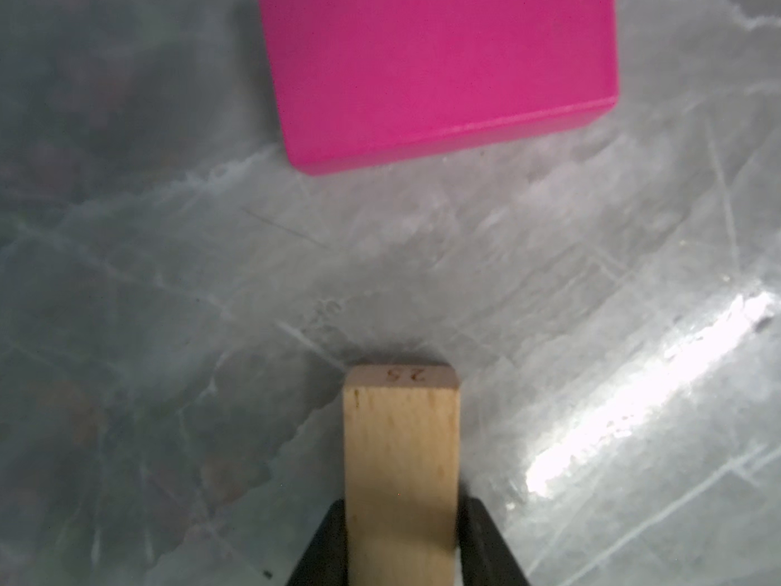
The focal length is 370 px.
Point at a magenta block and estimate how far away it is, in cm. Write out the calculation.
Position in the image: (437, 62)
Edge pixels: (272, 81), (615, 20)
Apparent size = √((615 - 272)² + (81 - 20)²) = 348 px
Physical size ≈ 5.9 cm
Depth = focal length × physical size / apparent size = 370 × 5.9 / 348 = 6.3 cm
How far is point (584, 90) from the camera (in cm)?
6.5
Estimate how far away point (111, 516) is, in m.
0.101
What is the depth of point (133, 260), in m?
0.088
